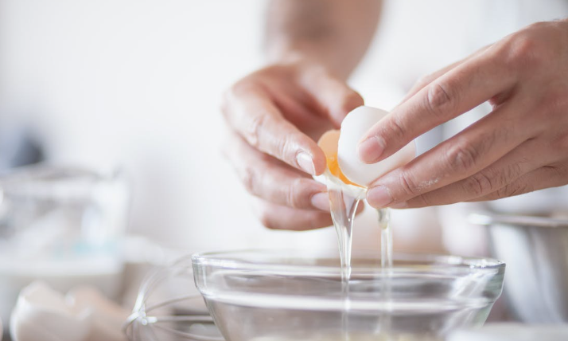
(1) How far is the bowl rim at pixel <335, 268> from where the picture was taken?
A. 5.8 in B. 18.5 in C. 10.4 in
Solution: B
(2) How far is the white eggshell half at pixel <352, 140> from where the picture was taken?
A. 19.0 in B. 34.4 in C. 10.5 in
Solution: A
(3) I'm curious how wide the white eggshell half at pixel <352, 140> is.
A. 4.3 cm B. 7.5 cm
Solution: A
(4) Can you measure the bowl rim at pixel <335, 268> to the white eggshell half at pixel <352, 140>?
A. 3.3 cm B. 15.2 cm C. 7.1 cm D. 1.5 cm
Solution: C
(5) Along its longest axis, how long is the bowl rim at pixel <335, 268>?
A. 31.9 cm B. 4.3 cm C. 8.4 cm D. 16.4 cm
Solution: D
